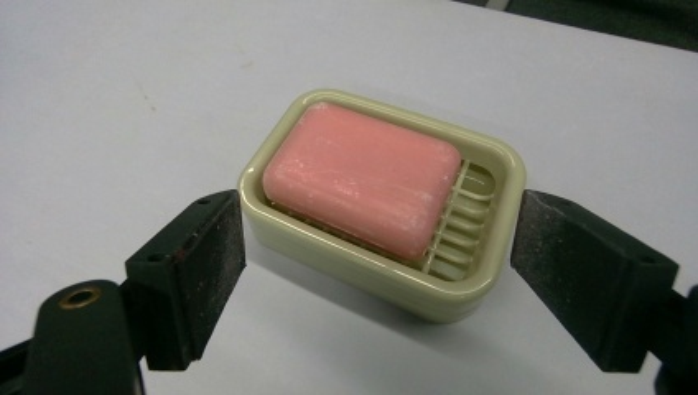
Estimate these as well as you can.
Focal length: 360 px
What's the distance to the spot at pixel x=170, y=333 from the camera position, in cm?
6.8 cm
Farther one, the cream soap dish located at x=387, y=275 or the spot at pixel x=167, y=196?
the spot at pixel x=167, y=196
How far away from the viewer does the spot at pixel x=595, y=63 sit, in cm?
23.6 cm
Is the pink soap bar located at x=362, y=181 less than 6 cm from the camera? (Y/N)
N
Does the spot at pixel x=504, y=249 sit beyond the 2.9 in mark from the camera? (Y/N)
Y
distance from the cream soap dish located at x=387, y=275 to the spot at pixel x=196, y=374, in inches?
3.8 in
